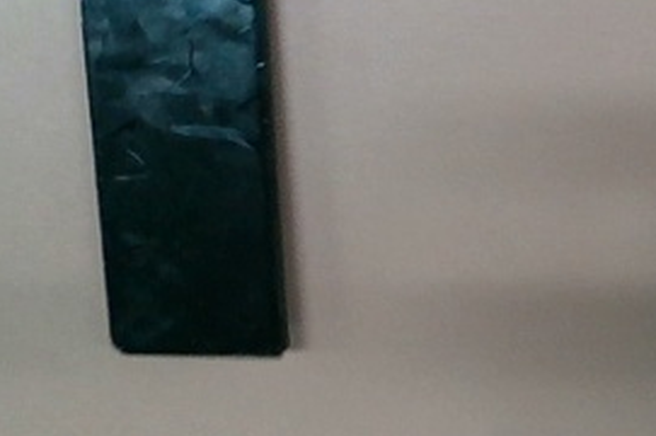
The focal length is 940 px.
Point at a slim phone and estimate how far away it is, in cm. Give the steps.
Location: (177, 61)
Edges: (95, 160), (274, 150)
Apparent span = √((274 − 95)² + (160 − 150)²) = 179 px
Actual span ≈ 7.3 cm
Depth = focal length × actual span / apparent span = 940 × 7.3 / 179 = 38.3 cm
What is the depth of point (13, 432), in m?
0.399
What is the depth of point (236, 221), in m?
0.362
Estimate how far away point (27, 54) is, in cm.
36.9
